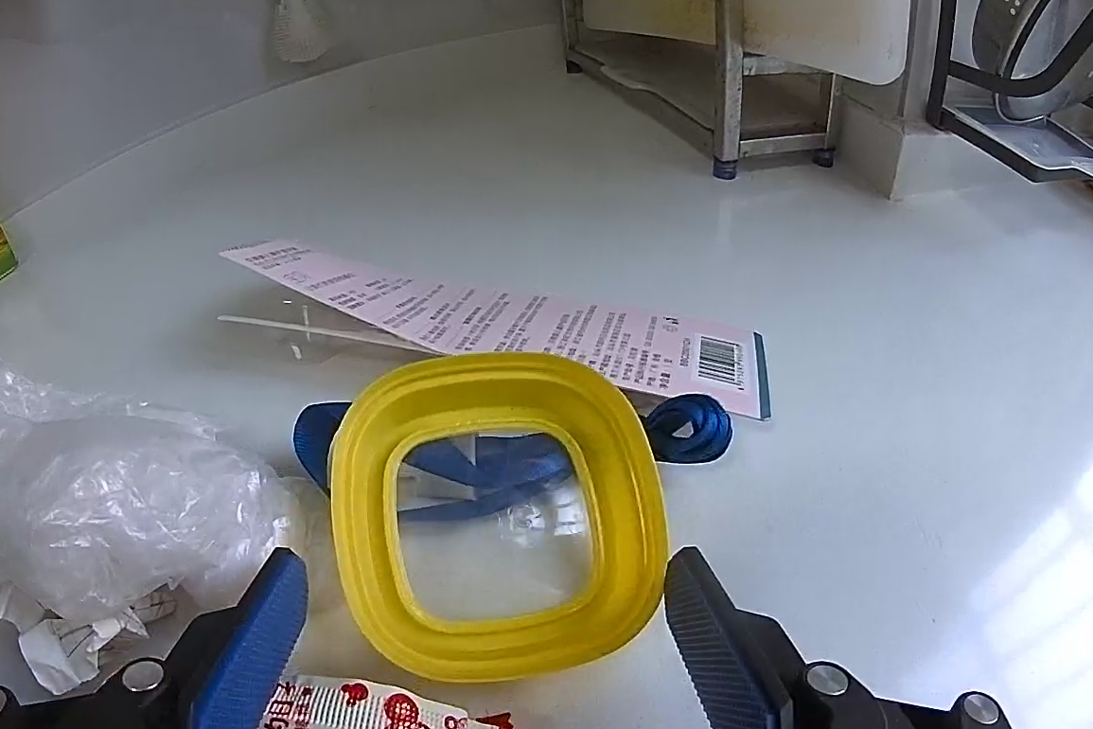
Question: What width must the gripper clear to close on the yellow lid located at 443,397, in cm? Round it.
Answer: 7 cm.

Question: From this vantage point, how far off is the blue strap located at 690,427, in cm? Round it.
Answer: 15 cm.

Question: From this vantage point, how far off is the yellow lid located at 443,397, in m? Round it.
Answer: 0.14 m.

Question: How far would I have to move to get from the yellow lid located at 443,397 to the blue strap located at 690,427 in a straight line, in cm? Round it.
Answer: 6 cm.

